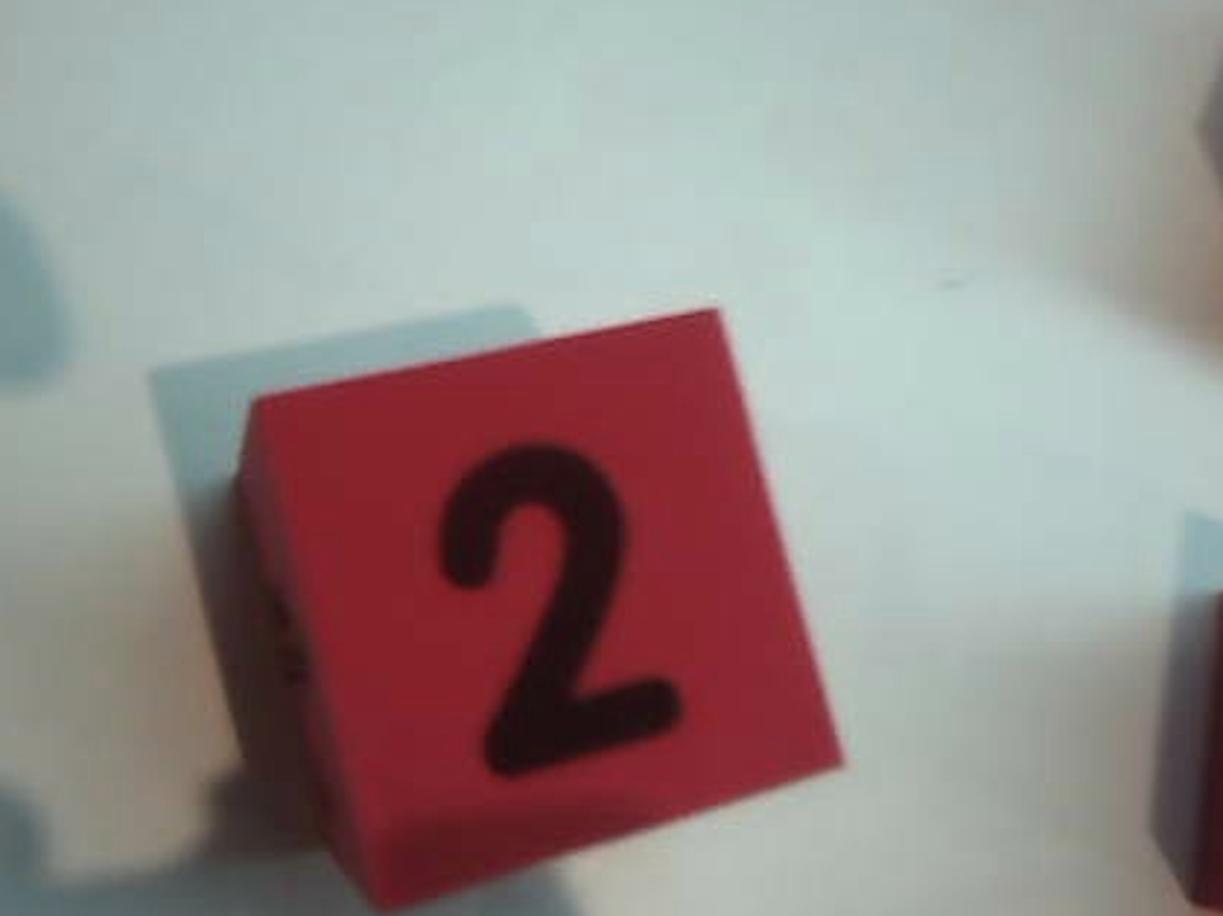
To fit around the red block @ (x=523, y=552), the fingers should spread 2 inches.
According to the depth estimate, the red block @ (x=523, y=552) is 5 inches from the camera.
